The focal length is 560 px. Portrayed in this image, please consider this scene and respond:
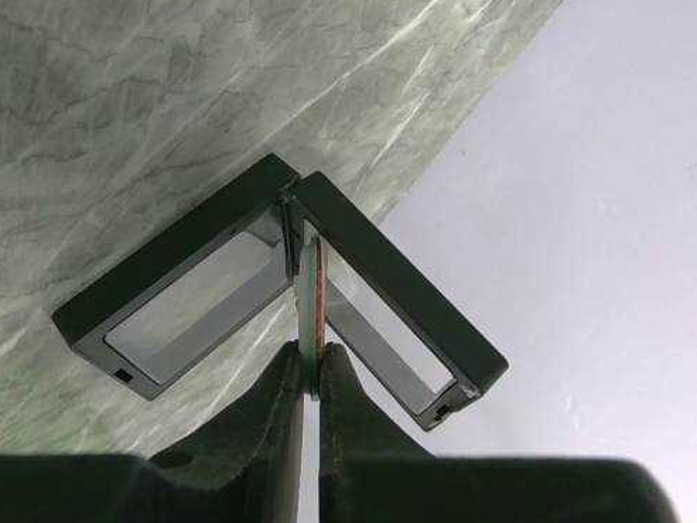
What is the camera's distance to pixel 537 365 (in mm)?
293

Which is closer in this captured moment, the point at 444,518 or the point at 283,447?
the point at 444,518

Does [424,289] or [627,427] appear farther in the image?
[627,427]

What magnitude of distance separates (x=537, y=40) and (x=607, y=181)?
0.08 m

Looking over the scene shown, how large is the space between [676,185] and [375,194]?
5.59 inches

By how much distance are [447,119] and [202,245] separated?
13.2 centimetres

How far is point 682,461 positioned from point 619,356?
5.8 cm

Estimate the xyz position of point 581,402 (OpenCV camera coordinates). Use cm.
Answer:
(12.0, 7.3, 28.7)

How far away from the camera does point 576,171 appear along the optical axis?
0.903 ft

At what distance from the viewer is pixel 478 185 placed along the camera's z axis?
11.63 inches

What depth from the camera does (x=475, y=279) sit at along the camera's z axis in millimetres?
302

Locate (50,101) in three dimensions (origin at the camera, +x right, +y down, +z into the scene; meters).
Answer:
(-0.046, -0.025, 0.085)

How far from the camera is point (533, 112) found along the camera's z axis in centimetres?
28.1

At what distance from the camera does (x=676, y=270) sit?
262mm

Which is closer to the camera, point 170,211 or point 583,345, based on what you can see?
point 170,211

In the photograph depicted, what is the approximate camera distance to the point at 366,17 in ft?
0.44

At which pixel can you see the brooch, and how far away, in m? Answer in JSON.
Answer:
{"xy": [313, 296], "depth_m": 0.132}

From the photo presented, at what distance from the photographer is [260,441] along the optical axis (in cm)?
8.1
